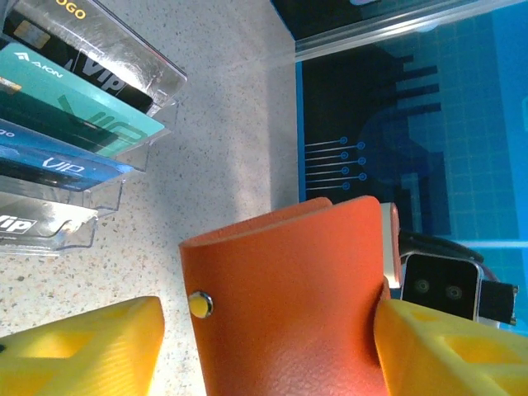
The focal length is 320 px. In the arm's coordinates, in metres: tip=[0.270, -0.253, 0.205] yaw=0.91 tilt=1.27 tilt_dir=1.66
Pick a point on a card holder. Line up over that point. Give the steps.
Card holder: at (289, 289)
Where the gripper would land: (268, 315)
Gap right in the image ~ -0.008 m (as if seen from straight overhead; perspective puts the point's pixel right of the landing spot)
Gap up in the image ~ 0.008 m
Image right, in the arm's axes = (cos(yaw), sin(yaw)) = (cos(0.91), sin(0.91)) = (0.614, 0.790)
Image up, in the arm's axes = (-sin(yaw), cos(yaw)) = (-0.790, 0.614)
Move = gap right * image right + gap up * image up = -0.008 * (0.614, 0.790) + 0.008 * (-0.790, 0.614) = (-0.011, -0.001) m
Target = tip + move = (0.270, -0.253) + (-0.011, -0.001) = (0.259, -0.254) m
Distance to move = sqrt((-0.011)**2 + (-0.001)**2) = 0.011 m
Lined up before the move (within 0.02 m)? 0.011 < 0.02, so yes
